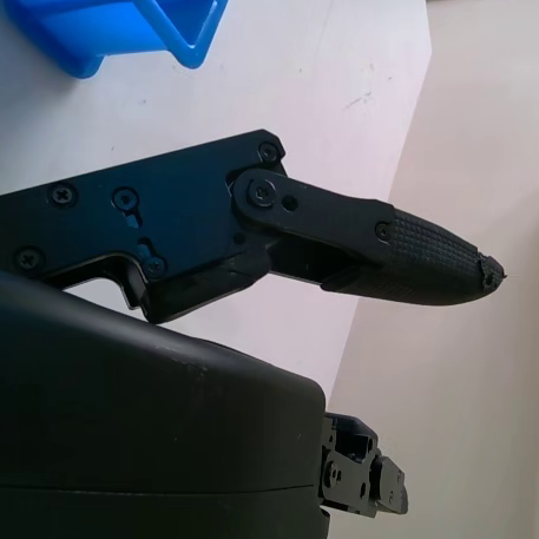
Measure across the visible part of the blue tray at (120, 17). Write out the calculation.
Real span ≈ 8.4 cm
Opposite edges: (20, 30), (216, 30)
Span in the image = 216 - 20 = 196 px
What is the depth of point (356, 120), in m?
0.494
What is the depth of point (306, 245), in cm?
9.0
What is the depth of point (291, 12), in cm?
37.2
